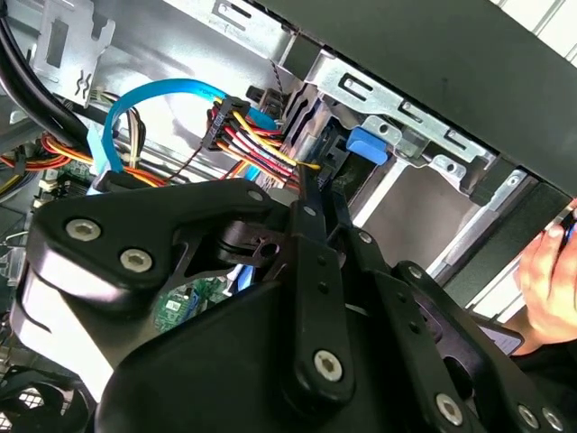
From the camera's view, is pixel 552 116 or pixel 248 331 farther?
pixel 552 116

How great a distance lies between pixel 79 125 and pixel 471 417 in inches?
8.59

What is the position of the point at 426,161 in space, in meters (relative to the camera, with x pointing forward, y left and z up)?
(0.150, -0.059, 0.022)

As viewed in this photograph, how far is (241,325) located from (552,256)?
38.4 cm

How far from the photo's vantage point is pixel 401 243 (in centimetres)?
23.3

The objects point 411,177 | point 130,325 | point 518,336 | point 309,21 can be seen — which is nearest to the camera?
point 130,325

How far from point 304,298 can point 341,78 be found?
0.265 ft

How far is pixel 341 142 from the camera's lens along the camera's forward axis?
0.15 metres

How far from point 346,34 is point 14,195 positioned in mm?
326

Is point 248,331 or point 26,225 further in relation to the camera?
point 26,225

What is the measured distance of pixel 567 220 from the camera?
34.0 centimetres

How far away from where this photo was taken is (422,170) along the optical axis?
241 mm

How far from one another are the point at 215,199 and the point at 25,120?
210 millimetres

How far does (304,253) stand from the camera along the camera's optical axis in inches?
3.62

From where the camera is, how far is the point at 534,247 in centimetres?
36.4

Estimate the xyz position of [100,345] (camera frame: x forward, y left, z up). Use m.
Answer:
(0.063, 0.033, -0.023)

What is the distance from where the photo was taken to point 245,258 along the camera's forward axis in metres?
0.11

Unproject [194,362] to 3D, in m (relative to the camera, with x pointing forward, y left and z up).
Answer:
(0.061, 0.016, -0.025)

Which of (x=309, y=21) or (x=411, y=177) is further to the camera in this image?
(x=411, y=177)

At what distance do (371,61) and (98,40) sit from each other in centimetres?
17.5

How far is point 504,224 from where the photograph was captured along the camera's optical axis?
15.0cm

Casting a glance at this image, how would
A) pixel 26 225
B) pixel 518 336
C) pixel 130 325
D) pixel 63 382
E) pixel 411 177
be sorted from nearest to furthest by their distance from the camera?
pixel 130 325
pixel 411 177
pixel 26 225
pixel 63 382
pixel 518 336

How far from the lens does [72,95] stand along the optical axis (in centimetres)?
22.2
